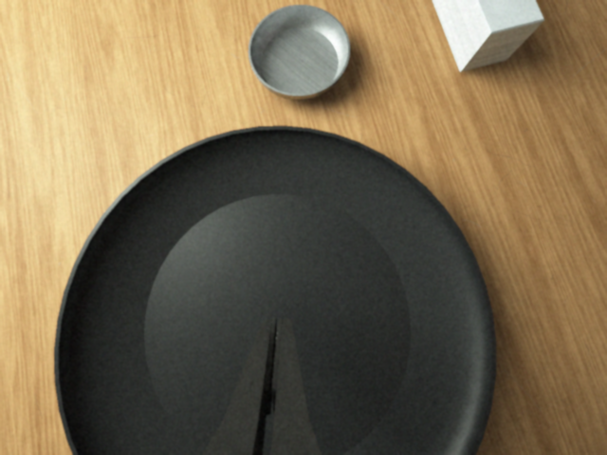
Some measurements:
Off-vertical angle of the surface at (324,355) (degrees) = 90
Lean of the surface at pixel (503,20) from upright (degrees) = 90
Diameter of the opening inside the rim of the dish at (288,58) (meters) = 0.067
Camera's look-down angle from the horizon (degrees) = 82
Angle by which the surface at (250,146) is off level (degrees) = 35
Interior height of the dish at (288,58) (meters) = 0.012
